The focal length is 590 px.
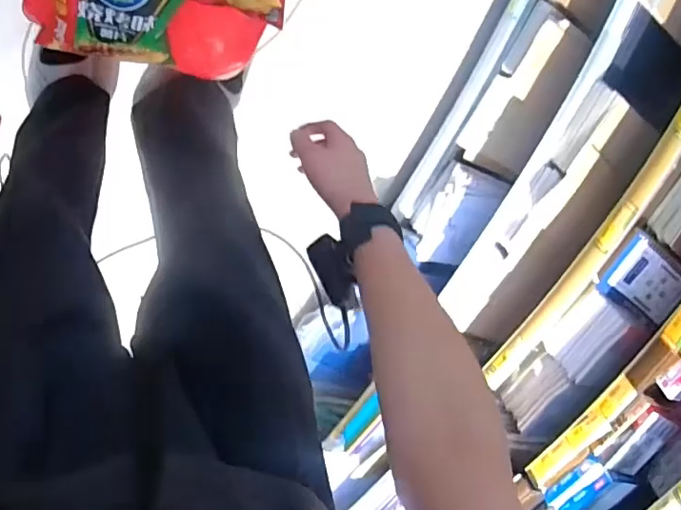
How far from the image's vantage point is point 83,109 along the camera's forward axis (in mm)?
917

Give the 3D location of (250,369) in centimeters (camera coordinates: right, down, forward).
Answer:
(-8.0, 10.3, 51.6)

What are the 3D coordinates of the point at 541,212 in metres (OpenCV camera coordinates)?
(0.391, -0.088, 1.078)

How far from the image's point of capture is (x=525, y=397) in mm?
1041

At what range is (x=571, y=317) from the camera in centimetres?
98.5

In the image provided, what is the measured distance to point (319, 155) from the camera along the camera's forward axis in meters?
0.568

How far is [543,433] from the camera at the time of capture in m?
1.037

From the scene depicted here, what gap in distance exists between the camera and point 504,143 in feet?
3.968

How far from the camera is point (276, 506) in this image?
0.412 meters

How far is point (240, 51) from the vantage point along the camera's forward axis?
2.232ft

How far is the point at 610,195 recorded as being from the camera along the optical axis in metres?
1.081

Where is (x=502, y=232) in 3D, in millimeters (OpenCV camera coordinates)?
(324, -50, 1124)
